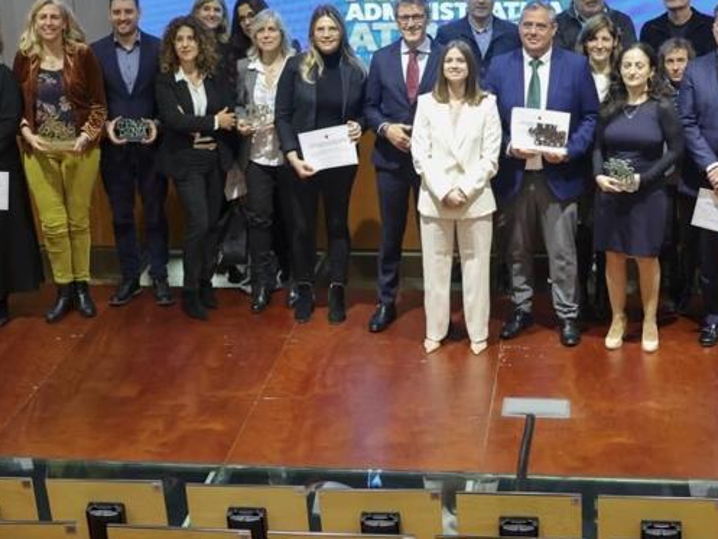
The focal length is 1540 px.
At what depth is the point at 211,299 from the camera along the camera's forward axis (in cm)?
799

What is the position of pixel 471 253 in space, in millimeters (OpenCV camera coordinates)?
(522, -76, 7165)

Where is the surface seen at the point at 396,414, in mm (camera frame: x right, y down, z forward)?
(161, 621, 6706)

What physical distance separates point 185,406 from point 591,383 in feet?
5.94

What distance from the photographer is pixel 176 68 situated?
7.41m

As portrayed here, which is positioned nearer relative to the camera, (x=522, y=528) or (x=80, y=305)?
(x=522, y=528)

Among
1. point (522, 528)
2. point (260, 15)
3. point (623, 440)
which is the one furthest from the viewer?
point (260, 15)

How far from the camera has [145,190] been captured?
7.80m

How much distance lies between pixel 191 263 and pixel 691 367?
8.20 feet

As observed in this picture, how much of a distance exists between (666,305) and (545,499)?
3.18 meters

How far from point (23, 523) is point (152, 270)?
3.59 meters

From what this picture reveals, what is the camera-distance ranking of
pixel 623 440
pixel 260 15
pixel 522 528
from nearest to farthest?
pixel 522 528 < pixel 623 440 < pixel 260 15

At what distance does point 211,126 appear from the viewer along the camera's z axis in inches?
292

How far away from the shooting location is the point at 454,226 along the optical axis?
23.7 feet

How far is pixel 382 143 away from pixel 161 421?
1728 millimetres

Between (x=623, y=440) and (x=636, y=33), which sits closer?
(x=623, y=440)

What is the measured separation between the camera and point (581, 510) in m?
4.81

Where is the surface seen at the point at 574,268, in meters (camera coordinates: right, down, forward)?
(1.02, -0.01, 7.32)

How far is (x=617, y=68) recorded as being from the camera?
23.3ft

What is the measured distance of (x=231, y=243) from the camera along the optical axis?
833 centimetres

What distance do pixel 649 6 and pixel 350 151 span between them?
8.61 ft

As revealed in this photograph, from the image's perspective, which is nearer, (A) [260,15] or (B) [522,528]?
(B) [522,528]

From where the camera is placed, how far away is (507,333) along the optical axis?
7.45m
